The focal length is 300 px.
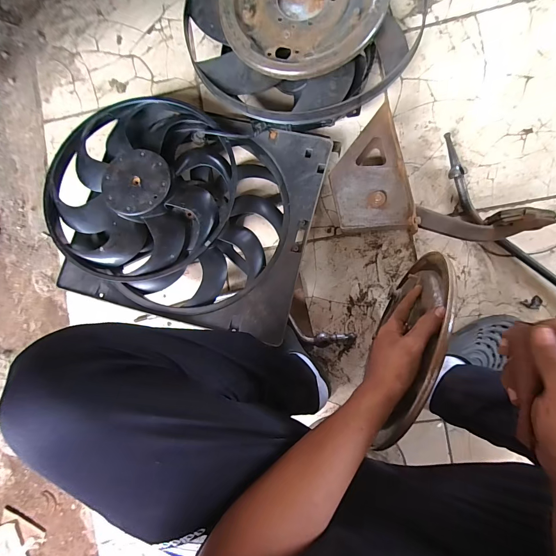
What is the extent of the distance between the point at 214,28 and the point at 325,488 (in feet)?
2.51

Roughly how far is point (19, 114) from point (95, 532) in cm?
92.6

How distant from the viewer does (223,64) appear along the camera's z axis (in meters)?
0.57

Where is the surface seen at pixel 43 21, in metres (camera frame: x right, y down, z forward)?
(-0.498, -0.545, 0.661)

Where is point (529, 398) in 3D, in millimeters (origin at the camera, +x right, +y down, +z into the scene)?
(222, 106, 264)

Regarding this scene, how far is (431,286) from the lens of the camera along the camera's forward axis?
0.41 metres

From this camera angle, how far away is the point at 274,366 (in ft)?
1.57

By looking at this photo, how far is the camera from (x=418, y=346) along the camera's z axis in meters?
0.33

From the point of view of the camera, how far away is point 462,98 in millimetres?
608

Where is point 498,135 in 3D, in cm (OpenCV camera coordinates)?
(43.7, -28.1, 60.2)

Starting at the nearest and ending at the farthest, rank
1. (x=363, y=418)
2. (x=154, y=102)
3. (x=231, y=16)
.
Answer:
(x=363, y=418) < (x=231, y=16) < (x=154, y=102)

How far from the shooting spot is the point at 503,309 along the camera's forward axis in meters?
0.60

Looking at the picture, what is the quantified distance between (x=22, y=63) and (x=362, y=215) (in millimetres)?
794

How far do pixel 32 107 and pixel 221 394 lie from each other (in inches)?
30.10

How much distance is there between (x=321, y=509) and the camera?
0.968ft

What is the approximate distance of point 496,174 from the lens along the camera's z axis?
23.66 inches

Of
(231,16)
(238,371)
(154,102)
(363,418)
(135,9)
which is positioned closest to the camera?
(363,418)

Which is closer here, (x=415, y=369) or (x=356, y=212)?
(x=415, y=369)

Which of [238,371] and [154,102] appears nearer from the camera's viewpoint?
[238,371]

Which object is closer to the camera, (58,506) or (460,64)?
(460,64)

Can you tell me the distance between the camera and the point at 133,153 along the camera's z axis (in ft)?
1.87

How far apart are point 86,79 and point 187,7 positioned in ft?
0.90

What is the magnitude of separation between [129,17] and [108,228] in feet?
1.54
